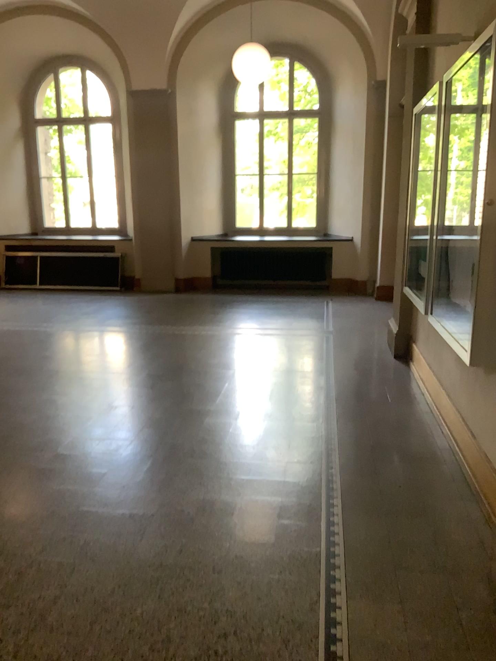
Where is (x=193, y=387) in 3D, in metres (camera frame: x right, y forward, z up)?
(-0.42, 4.43, -0.51)

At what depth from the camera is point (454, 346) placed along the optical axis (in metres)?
2.86

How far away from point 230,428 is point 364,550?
144 cm

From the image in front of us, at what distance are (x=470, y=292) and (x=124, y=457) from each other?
7.12 feet

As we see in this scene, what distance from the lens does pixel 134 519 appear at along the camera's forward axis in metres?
2.63

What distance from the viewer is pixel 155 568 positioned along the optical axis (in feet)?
7.43

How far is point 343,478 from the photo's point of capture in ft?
9.78

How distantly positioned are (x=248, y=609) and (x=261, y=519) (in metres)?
0.61

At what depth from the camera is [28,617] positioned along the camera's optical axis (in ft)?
6.57

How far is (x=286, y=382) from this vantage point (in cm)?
451

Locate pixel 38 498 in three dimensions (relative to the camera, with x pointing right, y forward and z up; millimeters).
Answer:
(-1048, 2797, -882)

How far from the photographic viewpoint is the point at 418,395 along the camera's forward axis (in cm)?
424

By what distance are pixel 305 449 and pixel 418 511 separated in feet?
2.77

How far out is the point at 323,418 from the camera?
12.5 ft

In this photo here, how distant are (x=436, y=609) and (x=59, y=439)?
2.42 metres

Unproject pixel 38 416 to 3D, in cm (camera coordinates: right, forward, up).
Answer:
(-147, 393, -65)

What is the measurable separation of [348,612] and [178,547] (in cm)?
78

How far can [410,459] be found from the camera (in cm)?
317
